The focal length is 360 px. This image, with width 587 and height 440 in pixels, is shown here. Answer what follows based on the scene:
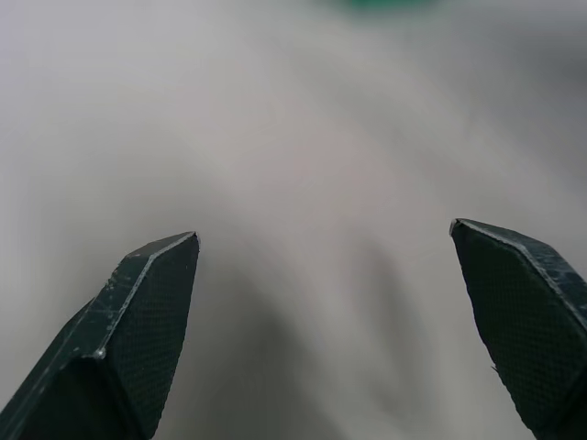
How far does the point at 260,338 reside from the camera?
10.6 cm

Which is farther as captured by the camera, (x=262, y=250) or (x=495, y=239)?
(x=262, y=250)

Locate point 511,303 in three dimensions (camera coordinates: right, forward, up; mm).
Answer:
(44, 73, -17)

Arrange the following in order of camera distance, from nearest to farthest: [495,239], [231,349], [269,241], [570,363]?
[570,363] < [495,239] < [231,349] < [269,241]

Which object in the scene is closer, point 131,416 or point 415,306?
point 131,416

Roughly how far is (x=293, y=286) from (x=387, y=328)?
3.2 centimetres

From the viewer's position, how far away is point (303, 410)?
0.321 ft

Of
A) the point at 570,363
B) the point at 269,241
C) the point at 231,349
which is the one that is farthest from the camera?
the point at 269,241

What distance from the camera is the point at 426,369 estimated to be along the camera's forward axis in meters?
0.11

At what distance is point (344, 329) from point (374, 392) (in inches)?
0.77

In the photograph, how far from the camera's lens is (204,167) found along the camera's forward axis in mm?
140

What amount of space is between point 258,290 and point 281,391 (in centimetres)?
3.1

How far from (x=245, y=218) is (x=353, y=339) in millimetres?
55

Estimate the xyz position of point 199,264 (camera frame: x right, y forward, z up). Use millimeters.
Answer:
(-30, 114, -14)

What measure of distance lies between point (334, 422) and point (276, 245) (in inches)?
2.23

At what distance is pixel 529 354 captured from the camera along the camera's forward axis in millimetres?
68

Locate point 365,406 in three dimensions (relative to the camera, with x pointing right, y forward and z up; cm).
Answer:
(2.0, 10.1, -5.2)

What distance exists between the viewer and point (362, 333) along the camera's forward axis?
0.11 meters

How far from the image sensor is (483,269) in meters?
0.08

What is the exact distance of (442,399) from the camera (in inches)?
4.06

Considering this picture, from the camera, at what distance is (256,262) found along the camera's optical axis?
120mm

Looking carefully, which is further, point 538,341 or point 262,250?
point 262,250

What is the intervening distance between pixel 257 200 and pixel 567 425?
104 mm
